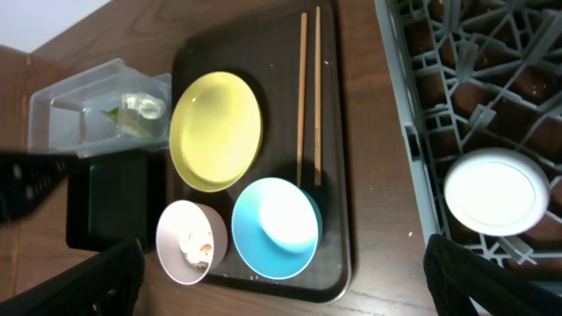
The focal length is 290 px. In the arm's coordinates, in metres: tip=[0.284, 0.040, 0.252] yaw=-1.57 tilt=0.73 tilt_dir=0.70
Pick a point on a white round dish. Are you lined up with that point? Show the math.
White round dish: at (496, 190)
Where the gripper would land if lowered vertically: (394, 209)
Gap right in the picture ~ 0.081 m
Gap up in the picture ~ 0.023 m
Picture right, in the arm's axes = (cos(yaw), sin(yaw)) = (cos(-1.57), sin(-1.57)) = (0.001, -1.000)
Picture up, in the arm's axes = (-sin(yaw), cos(yaw)) = (1.000, 0.001)
Move = gap right * picture right + gap up * picture up = 0.081 * (0.001, -1.000) + 0.023 * (1.000, 0.001) = (0.023, -0.081) m
Goal = tip + move = (0.284, 0.040) + (0.023, -0.081) = (0.307, -0.041) m
Distance to move = sqrt(0.023**2 + (-0.081)**2) = 0.084 m
Lined up (within 0.02 m)? 0.084 >= 0.02, so no
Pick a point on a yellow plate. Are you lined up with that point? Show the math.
Yellow plate: at (215, 128)
Where the gripper would land if lowered vertically: (394, 209)
Gap right in the picture ~ -0.262 m
Gap up in the picture ~ 0.117 m
Picture right, in the arm's axes = (cos(yaw), sin(yaw)) = (cos(-1.57), sin(-1.57)) = (0.001, -1.000)
Picture up, in the arm's axes = (-sin(yaw), cos(yaw)) = (1.000, 0.001)
Move = gap right * picture right + gap up * picture up = -0.262 * (0.001, -1.000) + 0.117 * (1.000, 0.001) = (0.117, 0.262) m
Goal = tip + move = (0.284, 0.040) + (0.117, 0.262) = (0.401, 0.302) m
Distance to move = sqrt(0.117**2 + 0.262**2) = 0.287 m
Lined up (within 0.02 m)? 0.287 >= 0.02, so no
